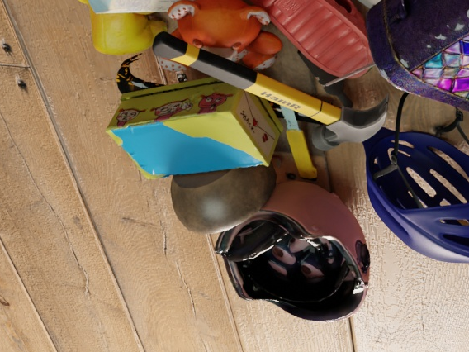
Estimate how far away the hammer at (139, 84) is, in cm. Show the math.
Opposite edges: (117, 88), (319, 122)
True size parallel to the image plane: about 29.7 cm
Apparent size = sqrt((319 - 117)^2 + (122 - 88)^2) = 205 px
Focal length: about 760 px
Distance = focal length * true size / apparent size = 760 * 29.7 / 205 = 110.1 cm
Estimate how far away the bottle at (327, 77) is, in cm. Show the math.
Opposite edges: (297, 50), (352, 107)
True size parallel to the image plane: about 11.0 cm
Apparent size = sqrt((352 - 297)^2 + (107 - 50)^2) = 79 px
Distance = focal length * true size / apparent size = 760 * 11.0 / 79 = 105.8 cm
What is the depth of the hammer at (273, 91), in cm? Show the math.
Opposite edges: (153, 51), (385, 121)
True size parallel to the image plane: about 30.7 cm
Apparent size = sqrt((385 - 153)^2 + (121 - 51)^2) = 242 px
Distance = focal length * true size / apparent size = 760 * 30.7 / 242 = 96.4 cm
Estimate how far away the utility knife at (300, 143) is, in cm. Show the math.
Opposite edges: (285, 106), (310, 180)
True size parallel to the image plane: about 11.5 cm
Apparent size = sqrt((310 - 285)^2 + (180 - 106)^2) = 78 px
Distance = focal length * true size / apparent size = 760 * 11.5 / 78 = 112.1 cm
